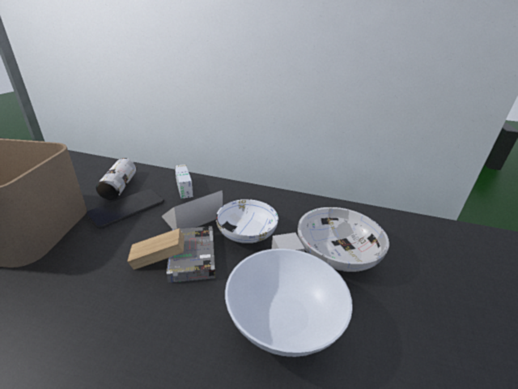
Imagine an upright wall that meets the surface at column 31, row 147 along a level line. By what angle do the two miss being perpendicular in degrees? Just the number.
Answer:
90
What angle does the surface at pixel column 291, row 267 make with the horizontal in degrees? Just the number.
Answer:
56
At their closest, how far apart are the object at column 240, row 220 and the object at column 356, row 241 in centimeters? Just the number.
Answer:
4.3
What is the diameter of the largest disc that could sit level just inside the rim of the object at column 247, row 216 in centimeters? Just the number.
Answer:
12.1
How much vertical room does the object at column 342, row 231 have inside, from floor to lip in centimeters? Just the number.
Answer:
4.5
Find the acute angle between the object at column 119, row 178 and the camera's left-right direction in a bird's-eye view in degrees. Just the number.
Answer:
88
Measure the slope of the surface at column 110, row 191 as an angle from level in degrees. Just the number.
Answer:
90
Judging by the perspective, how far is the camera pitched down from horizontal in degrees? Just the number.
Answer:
31
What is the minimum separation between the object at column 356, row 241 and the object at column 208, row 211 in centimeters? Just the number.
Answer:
17.6
